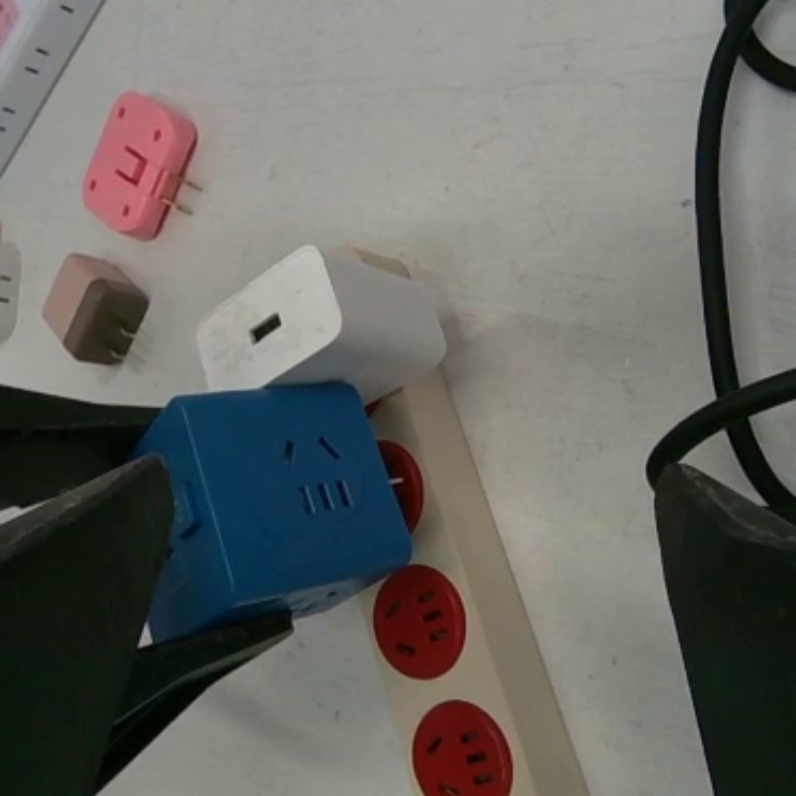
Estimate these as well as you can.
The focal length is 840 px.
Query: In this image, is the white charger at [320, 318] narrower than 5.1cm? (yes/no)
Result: yes
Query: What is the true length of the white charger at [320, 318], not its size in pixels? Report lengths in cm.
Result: roughly 7.4cm
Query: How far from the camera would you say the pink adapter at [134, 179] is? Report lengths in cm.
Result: roughly 41.1cm
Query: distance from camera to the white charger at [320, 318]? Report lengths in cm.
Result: roughly 23.5cm
